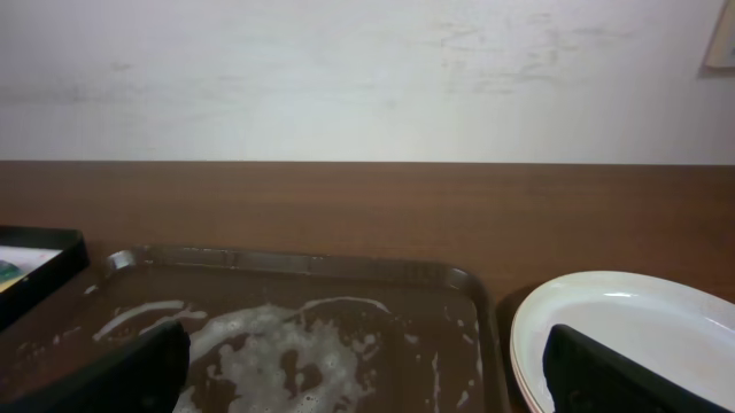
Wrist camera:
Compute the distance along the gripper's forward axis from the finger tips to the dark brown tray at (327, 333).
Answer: 6.6 in forward.
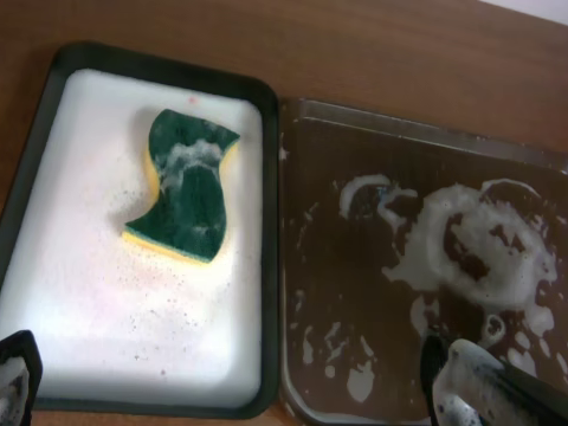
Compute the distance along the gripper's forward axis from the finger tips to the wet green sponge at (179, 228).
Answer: 6.5 in forward.
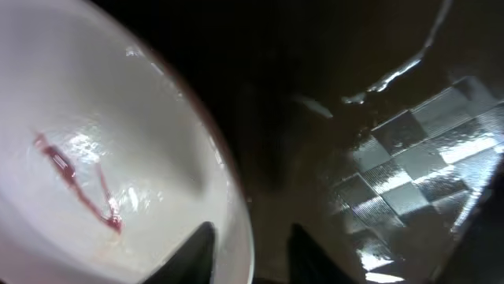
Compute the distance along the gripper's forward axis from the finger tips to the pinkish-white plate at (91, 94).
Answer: 1.0 in forward.
